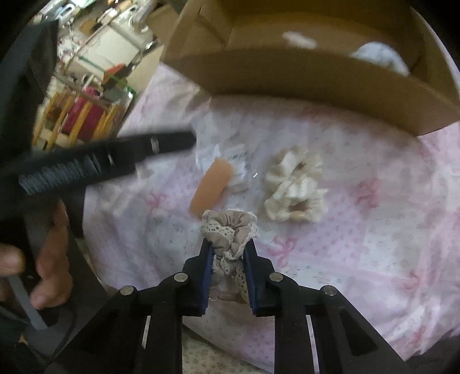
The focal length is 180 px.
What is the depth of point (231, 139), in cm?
16.6
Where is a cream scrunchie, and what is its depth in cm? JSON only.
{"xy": [293, 190], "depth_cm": 11.5}
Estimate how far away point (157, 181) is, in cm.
18.0
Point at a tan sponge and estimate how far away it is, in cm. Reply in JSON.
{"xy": [211, 185], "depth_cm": 14.7}
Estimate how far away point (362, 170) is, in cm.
11.4
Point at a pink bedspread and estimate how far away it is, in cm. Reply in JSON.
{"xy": [374, 230], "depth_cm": 10.5}
